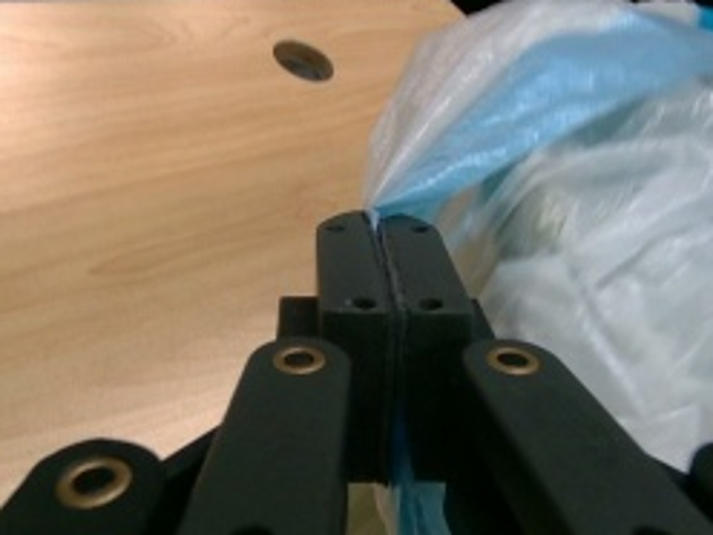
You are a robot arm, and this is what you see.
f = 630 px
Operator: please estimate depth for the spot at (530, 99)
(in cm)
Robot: 15.8 centimeters
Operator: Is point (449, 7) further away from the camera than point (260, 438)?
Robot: yes
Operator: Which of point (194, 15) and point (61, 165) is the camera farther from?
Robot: point (194, 15)
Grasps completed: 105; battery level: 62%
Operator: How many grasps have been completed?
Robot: 105 grasps have been completed.
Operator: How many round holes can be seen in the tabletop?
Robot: Just one.
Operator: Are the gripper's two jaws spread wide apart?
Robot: No, they're closed together.
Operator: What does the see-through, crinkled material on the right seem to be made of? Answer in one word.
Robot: Plastic
